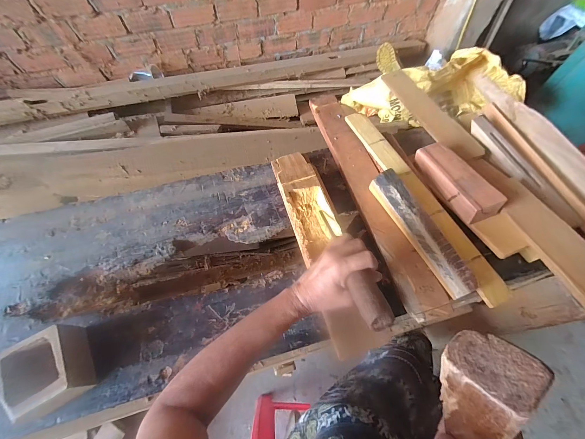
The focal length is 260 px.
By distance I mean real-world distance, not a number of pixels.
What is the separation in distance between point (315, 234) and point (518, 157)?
1.482 feet

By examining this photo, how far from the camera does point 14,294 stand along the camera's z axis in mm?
468

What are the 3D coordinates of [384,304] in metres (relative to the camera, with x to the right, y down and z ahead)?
(0.103, 0.095, 0.285)

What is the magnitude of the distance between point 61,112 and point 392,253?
1336 mm

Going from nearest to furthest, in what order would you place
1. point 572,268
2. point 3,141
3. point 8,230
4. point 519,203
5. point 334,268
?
point 334,268 < point 572,268 < point 519,203 < point 8,230 < point 3,141

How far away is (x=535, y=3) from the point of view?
161.8 centimetres

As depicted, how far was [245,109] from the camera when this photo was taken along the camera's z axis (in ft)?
4.036

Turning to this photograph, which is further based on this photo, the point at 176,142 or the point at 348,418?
the point at 176,142

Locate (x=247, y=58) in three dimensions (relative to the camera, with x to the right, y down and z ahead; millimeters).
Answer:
(-229, -819, 1308)

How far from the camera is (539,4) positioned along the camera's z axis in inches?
63.77

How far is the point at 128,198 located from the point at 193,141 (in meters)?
0.411

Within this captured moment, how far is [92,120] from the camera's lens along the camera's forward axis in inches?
35.74

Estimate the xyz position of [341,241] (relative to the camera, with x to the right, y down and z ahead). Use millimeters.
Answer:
(71, 31, 367)

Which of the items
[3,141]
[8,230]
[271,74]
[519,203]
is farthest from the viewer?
[271,74]

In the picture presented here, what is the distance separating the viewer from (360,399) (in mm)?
464

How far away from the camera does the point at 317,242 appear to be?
0.494 meters

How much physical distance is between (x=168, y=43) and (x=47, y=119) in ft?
1.947

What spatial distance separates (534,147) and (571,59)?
1.256 m

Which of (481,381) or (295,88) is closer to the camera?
(481,381)

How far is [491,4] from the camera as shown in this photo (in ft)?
3.977

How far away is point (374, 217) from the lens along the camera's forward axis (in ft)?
1.654

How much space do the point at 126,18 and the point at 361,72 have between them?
3.601 feet

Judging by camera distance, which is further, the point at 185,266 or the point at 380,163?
the point at 185,266
